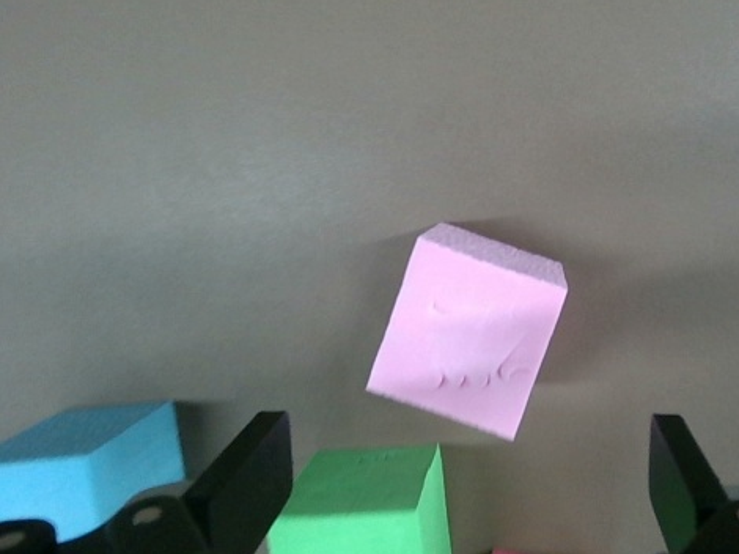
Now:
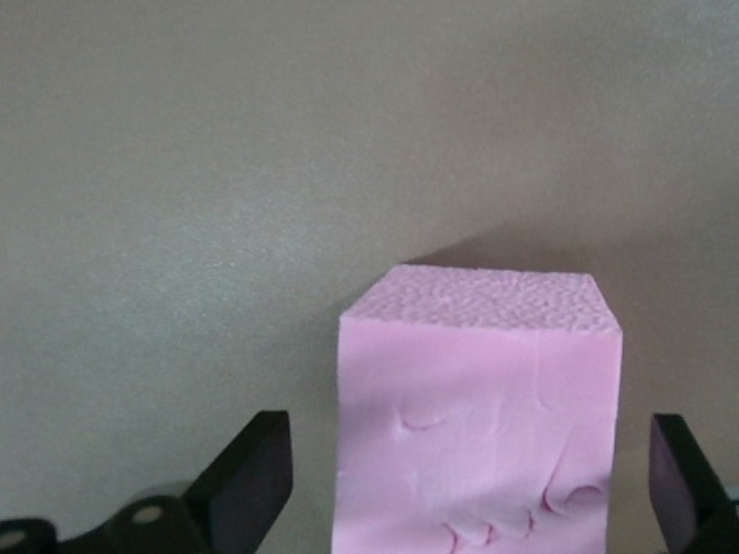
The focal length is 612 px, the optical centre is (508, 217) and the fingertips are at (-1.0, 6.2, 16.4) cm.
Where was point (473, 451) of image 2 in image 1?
[468, 332]
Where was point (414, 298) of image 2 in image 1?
[455, 241]
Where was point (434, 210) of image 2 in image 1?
[475, 195]
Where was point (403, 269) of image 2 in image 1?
[446, 226]
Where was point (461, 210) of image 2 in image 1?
[492, 199]
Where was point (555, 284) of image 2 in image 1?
[538, 260]
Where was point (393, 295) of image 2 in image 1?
[443, 236]
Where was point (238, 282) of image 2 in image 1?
[336, 206]
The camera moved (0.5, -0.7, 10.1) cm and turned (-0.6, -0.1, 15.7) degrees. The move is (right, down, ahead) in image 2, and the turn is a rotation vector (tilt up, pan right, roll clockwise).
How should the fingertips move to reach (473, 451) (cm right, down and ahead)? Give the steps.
Match in image 1: (468, 332)
Lens distortion: small
With the camera's turn undone = (468, 332) rotated by (0.6, 0.1, -15.7) degrees = (501, 332)
Parallax in y = 332 - 451 = -119 px
Pixels from centre = 332 - 217 = 115 px
Depth = (focal length * move down - pixels from centre * move ahead) / parallax = (612 * (-0.7) - 115 * 10.1) / (-119) = (-428.4 - 1161.5) / (-119) = -1589.9 / (-119) = 13.4 cm
Right of the camera = (x - centre x) * depth / focal length = (473 - 508) * 13.4 / 612 = -0.8 cm
Down from the camera = (y - centre y) * depth / focal length = (451 - 217) * 13.4 / 612 = 5.1 cm
From the fingertips = (right, down, depth) - fingertips = (-0.8, 5.1, 13.4) - (-1.0, 6.2, 16.4) = (0.2, -1.1, -3.0) cm
Between the fingers? maybe
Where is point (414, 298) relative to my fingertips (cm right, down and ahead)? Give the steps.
Match in image 1: (455, 241)
Lens distortion: small
With the camera's turn undone = (455, 241) rotated by (0.6, 0.1, -15.7) degrees = (464, 248)
Parallax in x = 464 - 414 = 50 px
Pixels from centre = 464 - 508 = -44 px
Depth = (focal length * move right - pixels from centre * move ahead) / parallax = (612 * 0.5 - (-44) * 10.1) / 50 = (306 - (-444.4)) / 50 = 750.4 / 50 = 15.0 cm
Right of the camera = (x - centre x) * depth / focal length = (414 - 508) * 15.0 / 612 = -2.3 cm
Down from the camera = (y - centre y) * depth / focal length = (298 - 217) * 15.0 / 612 = 2.0 cm
From the fingertips = (right, down, depth) - fingertips = (-2.3, 2.0, 15.0) - (-1.0, 6.2, 16.4) = (-1.3, -4.2, -1.4) cm
Between the fingers? no
